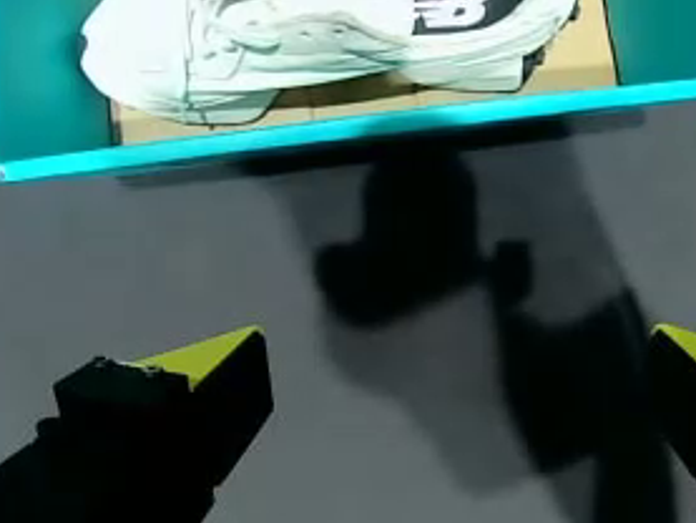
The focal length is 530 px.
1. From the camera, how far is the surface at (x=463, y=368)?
Roughly 36.3 cm from the viewpoint.
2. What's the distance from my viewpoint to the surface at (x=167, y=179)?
It's 34.7 cm away.
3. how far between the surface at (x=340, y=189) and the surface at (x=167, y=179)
Estimated: 12.0 cm.
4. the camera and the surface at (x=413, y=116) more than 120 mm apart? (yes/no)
Yes.
